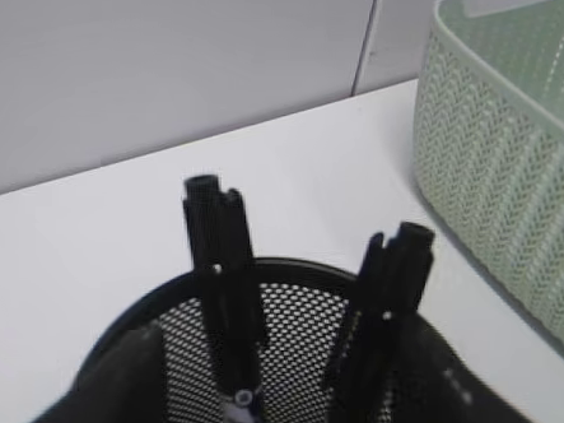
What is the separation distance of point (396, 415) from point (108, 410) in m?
0.05

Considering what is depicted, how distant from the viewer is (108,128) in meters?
0.29

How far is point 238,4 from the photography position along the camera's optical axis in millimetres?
290

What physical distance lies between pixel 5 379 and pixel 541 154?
0.664 feet

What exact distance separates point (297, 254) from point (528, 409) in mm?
108

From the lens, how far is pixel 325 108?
36.2 cm

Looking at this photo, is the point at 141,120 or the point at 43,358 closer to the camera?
the point at 43,358

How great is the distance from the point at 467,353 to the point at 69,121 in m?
0.20

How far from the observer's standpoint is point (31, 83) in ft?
0.85

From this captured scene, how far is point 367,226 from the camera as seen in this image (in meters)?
0.30

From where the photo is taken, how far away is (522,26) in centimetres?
32.0

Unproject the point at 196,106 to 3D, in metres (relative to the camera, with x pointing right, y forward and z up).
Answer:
(-0.043, 0.316, 0.053)

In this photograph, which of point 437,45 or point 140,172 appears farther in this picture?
point 140,172

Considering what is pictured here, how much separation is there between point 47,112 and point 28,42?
0.03 metres

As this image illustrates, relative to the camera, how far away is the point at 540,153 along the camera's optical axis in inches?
8.69

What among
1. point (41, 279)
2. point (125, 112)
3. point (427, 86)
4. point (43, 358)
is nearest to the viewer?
point (43, 358)

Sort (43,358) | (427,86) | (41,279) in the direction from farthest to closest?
(427,86), (41,279), (43,358)

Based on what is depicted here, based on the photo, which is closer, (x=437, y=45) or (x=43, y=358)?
(x=43, y=358)

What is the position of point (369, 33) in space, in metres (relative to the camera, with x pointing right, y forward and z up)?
(0.049, 0.351, 0.099)

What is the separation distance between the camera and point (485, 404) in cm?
9.0

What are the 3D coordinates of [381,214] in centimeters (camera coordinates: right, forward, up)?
(4.8, 30.2, -0.2)

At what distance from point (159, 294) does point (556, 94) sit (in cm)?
29.2

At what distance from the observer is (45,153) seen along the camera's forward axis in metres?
0.28
